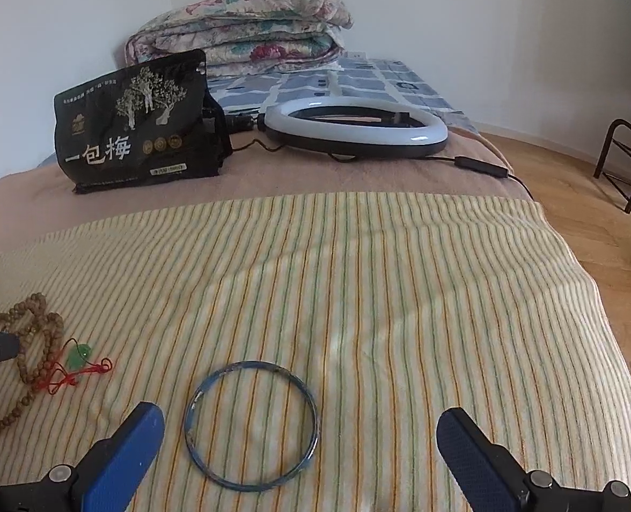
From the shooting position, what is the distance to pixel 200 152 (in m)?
0.339

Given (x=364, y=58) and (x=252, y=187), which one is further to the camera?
(x=364, y=58)

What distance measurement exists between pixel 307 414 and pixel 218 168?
0.305 metres

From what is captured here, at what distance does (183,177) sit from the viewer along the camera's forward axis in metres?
0.357

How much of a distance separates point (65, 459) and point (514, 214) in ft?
1.344

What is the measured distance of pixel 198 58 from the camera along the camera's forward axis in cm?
29.3

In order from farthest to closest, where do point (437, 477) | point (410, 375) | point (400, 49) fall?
point (400, 49), point (410, 375), point (437, 477)

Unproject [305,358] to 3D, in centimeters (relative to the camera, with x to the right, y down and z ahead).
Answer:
(-0.5, 5.6, 17.4)

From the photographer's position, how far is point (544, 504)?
0.145ft

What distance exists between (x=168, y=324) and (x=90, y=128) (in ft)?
1.033

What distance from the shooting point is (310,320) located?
194 mm

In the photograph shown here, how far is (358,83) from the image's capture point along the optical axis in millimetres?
815

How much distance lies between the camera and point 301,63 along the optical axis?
0.950 m

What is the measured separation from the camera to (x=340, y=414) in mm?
151

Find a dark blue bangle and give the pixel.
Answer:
(250, 424)

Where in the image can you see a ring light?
(356, 127)

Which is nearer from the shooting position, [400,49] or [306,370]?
[306,370]

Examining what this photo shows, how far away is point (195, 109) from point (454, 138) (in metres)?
0.351

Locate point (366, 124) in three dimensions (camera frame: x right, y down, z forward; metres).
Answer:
(0.074, -0.190, 0.441)
